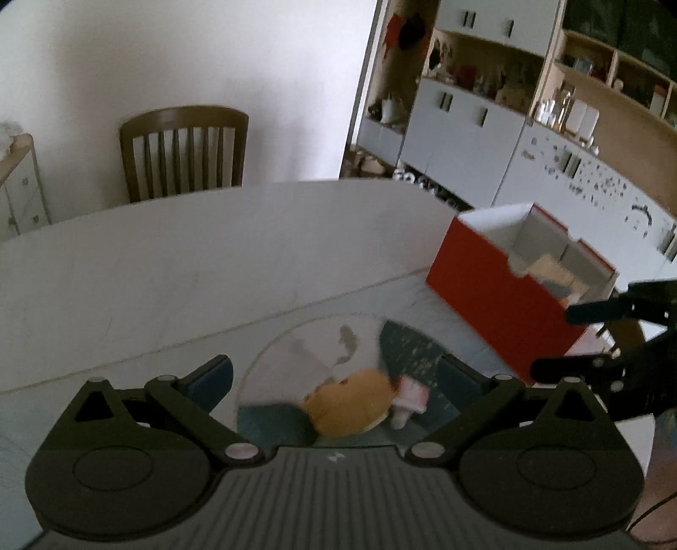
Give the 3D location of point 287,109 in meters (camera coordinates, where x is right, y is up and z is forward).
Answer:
(-0.180, 0.671, 1.098)

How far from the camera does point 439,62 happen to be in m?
2.092

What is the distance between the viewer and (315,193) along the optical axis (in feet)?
1.829

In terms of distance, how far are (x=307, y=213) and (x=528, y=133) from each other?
189.1cm

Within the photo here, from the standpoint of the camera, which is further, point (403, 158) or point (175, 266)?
point (403, 158)

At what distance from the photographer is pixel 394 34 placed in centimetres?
228.8

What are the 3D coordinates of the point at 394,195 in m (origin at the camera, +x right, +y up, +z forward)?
(0.124, 0.176, 0.623)

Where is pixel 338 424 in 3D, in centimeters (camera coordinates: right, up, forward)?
(0.3, -10.9, 22.3)

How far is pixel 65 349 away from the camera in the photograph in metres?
0.234

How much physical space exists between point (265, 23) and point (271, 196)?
0.809 metres

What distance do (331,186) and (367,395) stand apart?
0.453 metres

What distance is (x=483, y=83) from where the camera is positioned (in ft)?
6.456

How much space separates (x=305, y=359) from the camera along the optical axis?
0.298 meters

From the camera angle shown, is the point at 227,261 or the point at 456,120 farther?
the point at 456,120

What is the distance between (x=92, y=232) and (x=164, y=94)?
28.86 inches

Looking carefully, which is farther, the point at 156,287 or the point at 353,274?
the point at 353,274

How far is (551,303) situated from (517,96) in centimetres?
225.0

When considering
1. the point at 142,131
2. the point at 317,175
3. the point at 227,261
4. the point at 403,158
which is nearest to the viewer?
the point at 227,261

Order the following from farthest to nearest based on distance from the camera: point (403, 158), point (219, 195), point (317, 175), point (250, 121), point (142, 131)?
point (403, 158), point (317, 175), point (250, 121), point (142, 131), point (219, 195)

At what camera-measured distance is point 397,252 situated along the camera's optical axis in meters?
0.465

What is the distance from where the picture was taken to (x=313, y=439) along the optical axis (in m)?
0.238

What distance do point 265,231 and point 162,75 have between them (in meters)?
0.821

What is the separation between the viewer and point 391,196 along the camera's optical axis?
61.1cm
